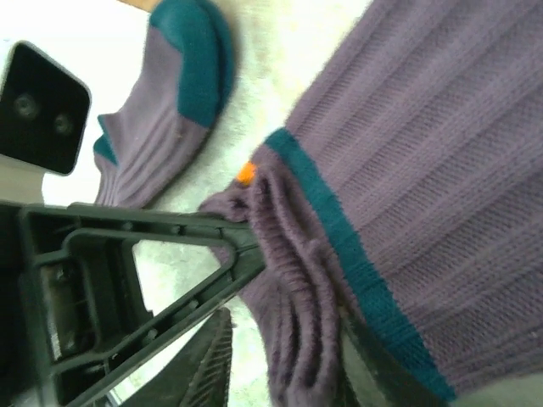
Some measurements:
In image space, the end effector points at the sock at 157,133 after moving up.
The lateral offset of the sock at 157,133 from the gripper fingertips is 7cm to the left.
